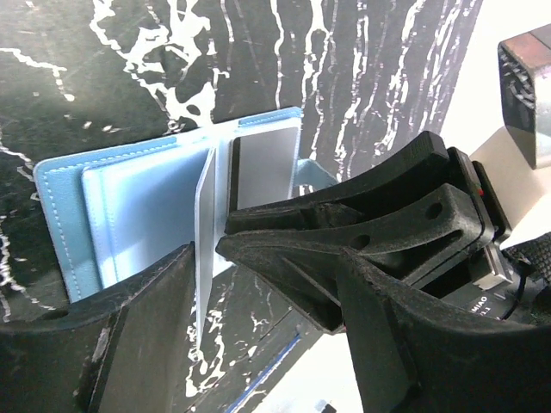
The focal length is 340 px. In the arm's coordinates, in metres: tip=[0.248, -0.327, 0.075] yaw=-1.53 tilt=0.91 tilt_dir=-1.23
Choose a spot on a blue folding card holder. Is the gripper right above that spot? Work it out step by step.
Blue folding card holder: at (121, 206)
Going straight down, the gripper lands at: (189, 207)
Error right in the image ≈ -0.033 m
Error up in the image ≈ 0.019 m
Image right, in the arm's axes = (cos(yaw), sin(yaw)) = (cos(-1.53), sin(-1.53)) = (0.041, -0.999)
Image up, in the arm's axes = (-sin(yaw), cos(yaw)) = (0.999, 0.041)
Move = error right · image right + error up · image up = -0.033 · (0.041, -0.999) + 0.019 · (0.999, 0.041) = (0.018, 0.034) m
New position = tip + move = (0.248, -0.327) + (0.018, 0.034) = (0.266, -0.293) m
Distance to move = √(0.018² + 0.034²) = 0.038 m
Lined up (within 0.02 m)? 0.038 ≥ 0.02, so no
